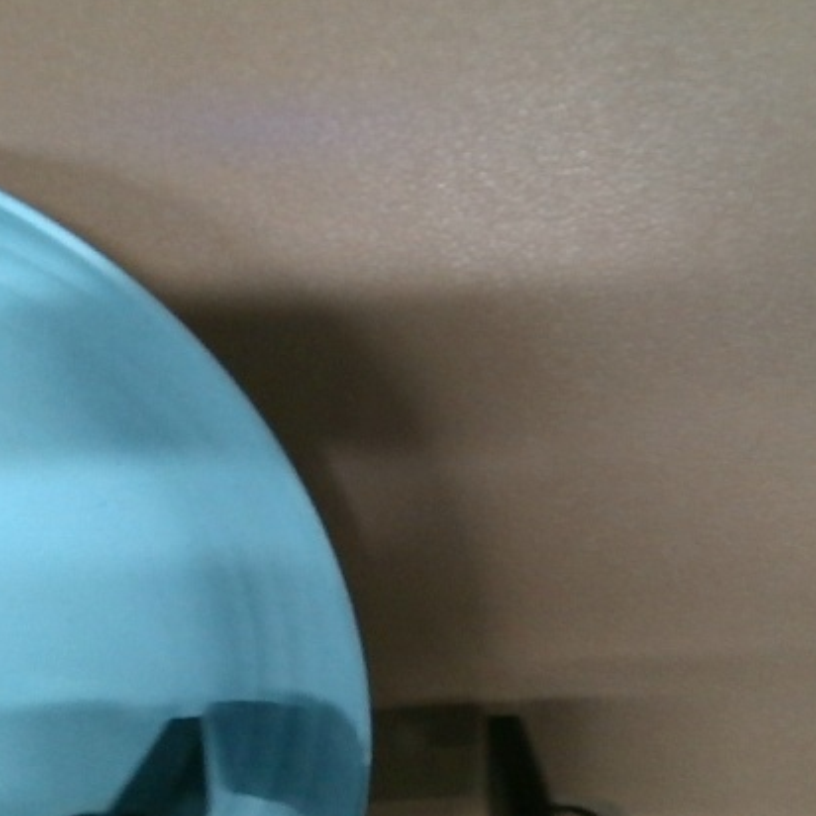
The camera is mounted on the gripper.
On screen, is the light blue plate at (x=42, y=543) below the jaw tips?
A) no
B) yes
A
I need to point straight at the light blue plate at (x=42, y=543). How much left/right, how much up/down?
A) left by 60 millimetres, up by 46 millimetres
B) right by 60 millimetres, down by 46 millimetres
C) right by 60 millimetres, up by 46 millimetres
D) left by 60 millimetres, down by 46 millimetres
A
